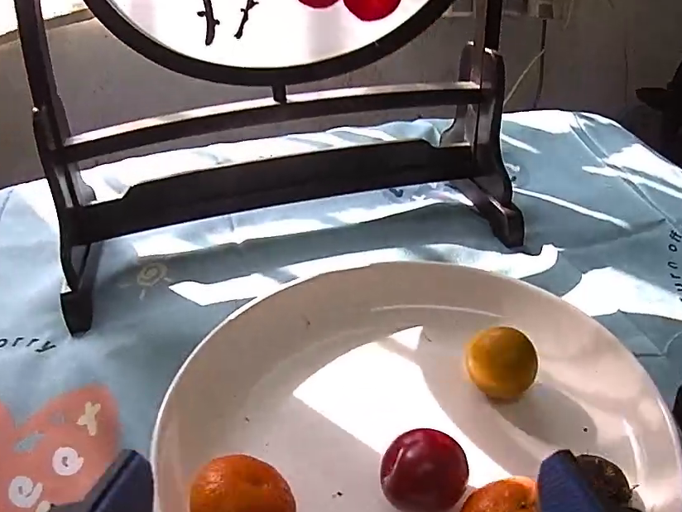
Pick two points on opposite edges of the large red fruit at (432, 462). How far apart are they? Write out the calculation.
Physical size ≈ 3.7 cm
Edges: (398, 508), (451, 437)
Size in pixels = √((451 − 398)² + (508 − 437)²) = 89 px
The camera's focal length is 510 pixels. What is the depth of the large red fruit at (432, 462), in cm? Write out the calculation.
Depth = focal length × physical size ÷ size in pixels = 510 × 3.7 ÷ 89 = 21.2 cm
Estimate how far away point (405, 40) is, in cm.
32.2
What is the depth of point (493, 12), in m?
0.336
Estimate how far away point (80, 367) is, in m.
0.288
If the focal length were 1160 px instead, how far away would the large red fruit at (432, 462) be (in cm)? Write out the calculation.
Depth = focal length × physical size ÷ size in pixels = 1160 × 3.7 ÷ 89 = 48.2 cm
